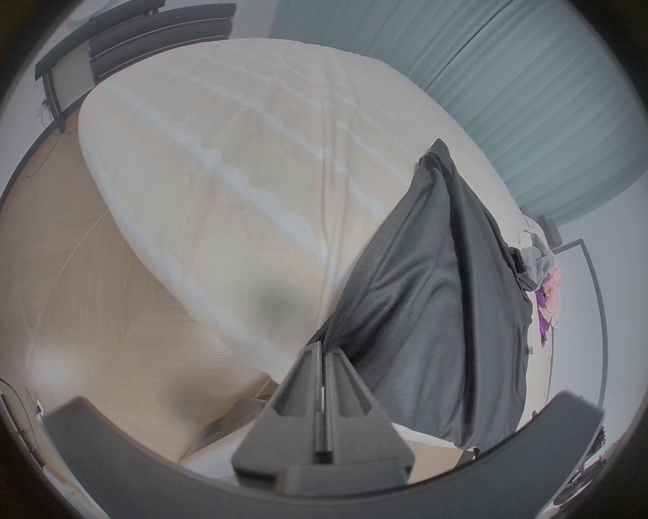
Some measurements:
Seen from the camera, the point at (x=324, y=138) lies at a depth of 15.2 centimeters.
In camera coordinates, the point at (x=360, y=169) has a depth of 15.9 centimeters.
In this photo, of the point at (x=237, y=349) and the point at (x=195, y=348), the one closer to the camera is the point at (x=237, y=349).
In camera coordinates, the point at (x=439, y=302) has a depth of 14.1 centimeters.
